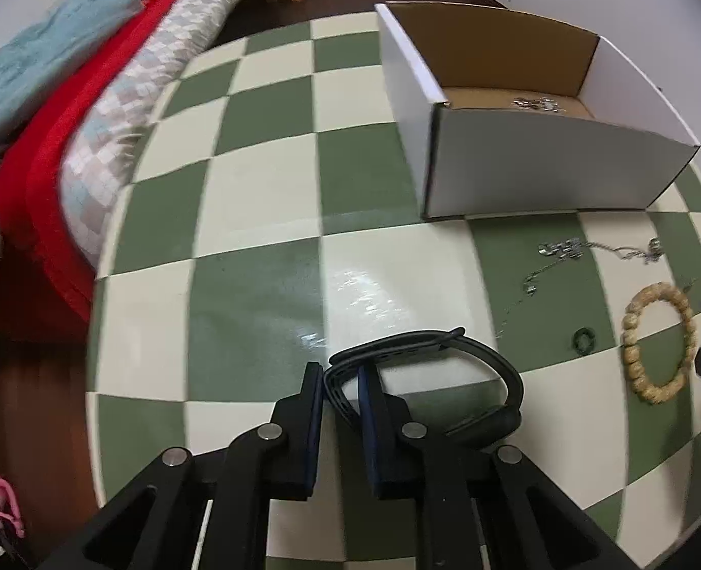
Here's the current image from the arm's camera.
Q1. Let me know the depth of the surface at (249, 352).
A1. Its depth is about 5.4 inches.

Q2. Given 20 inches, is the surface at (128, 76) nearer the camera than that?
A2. yep

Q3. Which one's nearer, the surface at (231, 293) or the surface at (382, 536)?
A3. The surface at (382, 536), by the look of it.

